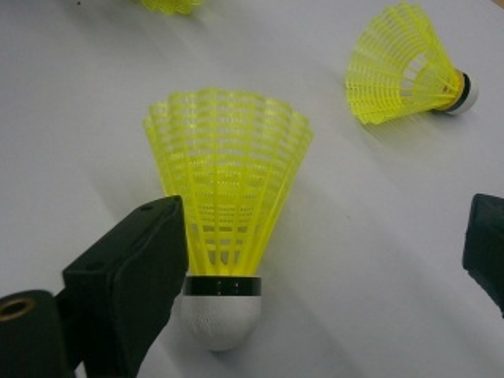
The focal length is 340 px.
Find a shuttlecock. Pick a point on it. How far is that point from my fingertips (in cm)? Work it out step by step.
Where the fingertips would meet: pixel (324, 208), depth ≈ 11.2 cm
Shuttlecock: pixel (405, 81), depth ≈ 22.1 cm
Ahead = object depth − fingertip depth = 22.1 − 11.2 = 10.9 cm
Right of the fingertips ≈ 6.1 cm
Down from the fingertips ≈ -7.6 cm
Distance = √(ahead² + right² + down²) = √(10.9² + 6.1² + (-7.6)²) = 14.6 cm
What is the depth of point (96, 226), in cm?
13.6
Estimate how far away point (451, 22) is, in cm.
30.6
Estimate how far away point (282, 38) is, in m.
0.235
